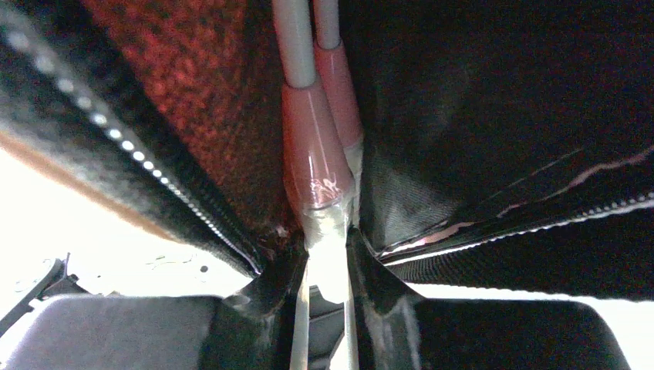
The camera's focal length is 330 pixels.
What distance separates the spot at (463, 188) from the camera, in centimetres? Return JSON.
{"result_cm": 10.5}
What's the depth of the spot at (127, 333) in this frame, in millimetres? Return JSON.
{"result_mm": 32}
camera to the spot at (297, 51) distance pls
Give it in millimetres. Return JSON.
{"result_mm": 85}
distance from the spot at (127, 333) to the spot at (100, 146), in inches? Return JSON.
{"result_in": 1.5}
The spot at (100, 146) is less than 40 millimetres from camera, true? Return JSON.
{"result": false}
